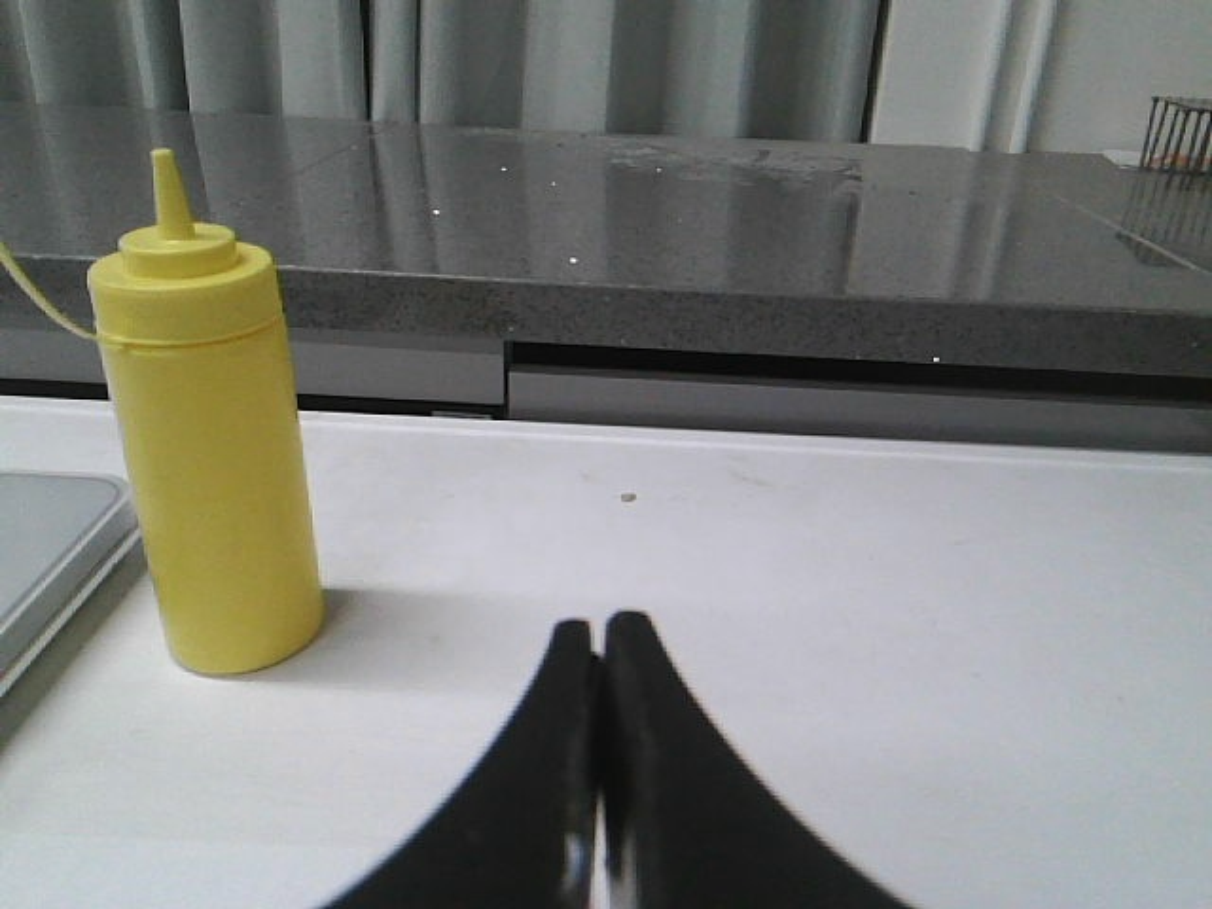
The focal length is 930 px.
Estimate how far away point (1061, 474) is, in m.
0.559
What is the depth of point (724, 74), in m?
1.104
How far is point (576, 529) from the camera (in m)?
0.487
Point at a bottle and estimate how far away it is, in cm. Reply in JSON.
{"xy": [205, 457], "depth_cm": 32.7}
